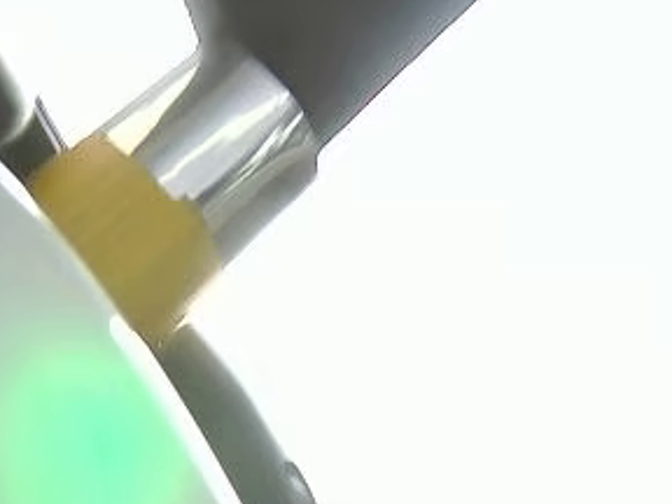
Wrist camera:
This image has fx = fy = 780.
So how far away from us is the spot at 661,94 in this picture?
(A) 0.83 m
(B) 0.23 m
(C) 0.12 m
(D) 0.44 m
(D) 0.44 m
How far does the spot at 661,94 sit from the spot at 640,215?
(A) 0.07 m
(B) 0.03 m
(C) 0.05 m
(D) 0.02 m
(A) 0.07 m
Please tell me the depth of the spot at 659,320 as seen from the camera.
(A) 5.63 m
(B) 1.17 m
(C) 0.53 m
(D) 2.56 m
(C) 0.53 m
Can you tell if the spot at 624,10 is more than 0.31 m away from the camera?
(A) No
(B) Yes
(B) Yes
depth of the spot at 563,134
(A) 0.61 m
(B) 0.40 m
(B) 0.40 m
